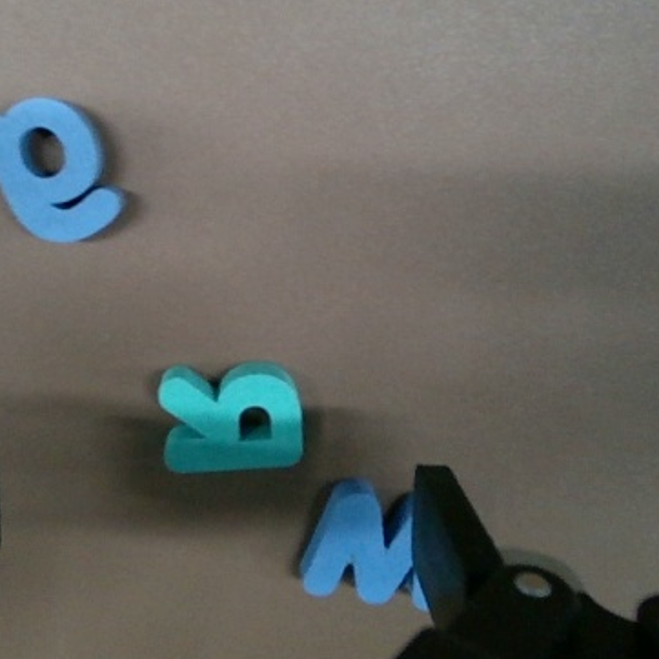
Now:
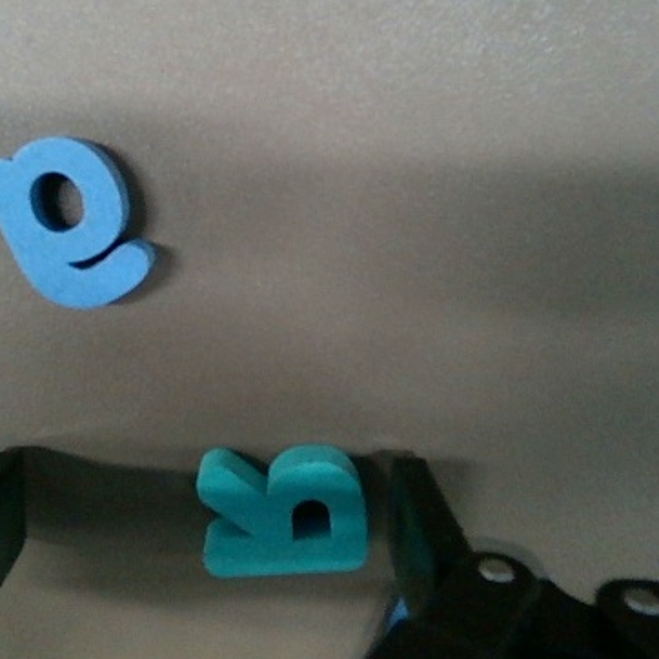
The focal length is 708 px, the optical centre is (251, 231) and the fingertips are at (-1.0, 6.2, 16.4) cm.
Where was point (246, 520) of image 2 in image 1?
[201, 424]
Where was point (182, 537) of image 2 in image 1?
[146, 443]
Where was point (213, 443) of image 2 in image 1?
[173, 360]
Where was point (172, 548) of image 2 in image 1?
[134, 454]
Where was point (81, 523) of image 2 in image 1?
[53, 434]
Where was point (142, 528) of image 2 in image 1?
[111, 436]
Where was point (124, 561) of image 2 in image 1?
[95, 464]
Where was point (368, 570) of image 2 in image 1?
[304, 468]
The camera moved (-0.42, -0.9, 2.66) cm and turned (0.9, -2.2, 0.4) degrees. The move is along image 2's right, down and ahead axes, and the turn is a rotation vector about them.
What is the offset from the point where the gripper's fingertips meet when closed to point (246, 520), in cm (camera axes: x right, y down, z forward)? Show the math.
Match in image 1: (201, 424)
Lens distortion: small
Corrected for the turn = (201, 424) rotated by (-0.9, 2.2, -0.4) degrees = (229, 436)
Shift in y = 436 − 520 = -84 px
Pixels from centre = 436 − 231 = 205 px
Depth = (focal length × move down − pixels from centre × move ahead) / shift = (708 × (-0.9) − 205 × 2.66) / (-84) = (-637.2 − 545.3) / (-84) = -1182.5 / (-84) = 14.1 cm
Right of the camera = (x − centre x) × depth / focal length = (246 − 251) × 14.1 / 708 = -0.1 cm
Down from the camera = (y − centre y) × depth / focal length = (520 − 231) × 14.1 / 708 = 5.8 cm
Offset = (right, down, depth) − fingertips = (-0.1, 5.8, 14.1) − (-1.0, 6.2, 16.4) = (0.9, -0.4, -2.3) cm
Would closing now pinch that exact spot? yes
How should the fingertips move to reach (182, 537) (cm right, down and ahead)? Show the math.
Match in image 1: (146, 443)
Lens distortion: small
Corrected for the turn = (146, 443) rotated by (-0.9, 2.2, -0.4) degrees = (175, 455)
Shift in y = 455 − 537 = -82 px
Pixels from centre = 455 − 231 = 224 px
Depth = (focal length × move down − pixels from centre × move ahead) / shift = (708 × (-0.9) − 224 × 2.66) / (-82) = (-637.2 − 595.84) / (-82) = -1233.04 / (-82) = 15.0 cm
Right of the camera = (x − centre x) × depth / focal length = (182 − 251) × 15.0 / 708 = -1.5 cm
Down from the camera = (y − centre y) × depth / focal length = (537 − 231) × 15.0 / 708 = 6.5 cm
Offset = (right, down, depth) − fingertips = (-1.5, 6.5, 15.0) − (-1.0, 6.2, 16.4) = (-0.5, 0.3, -1.4) cm
Would closing now pinch that exact spot? yes
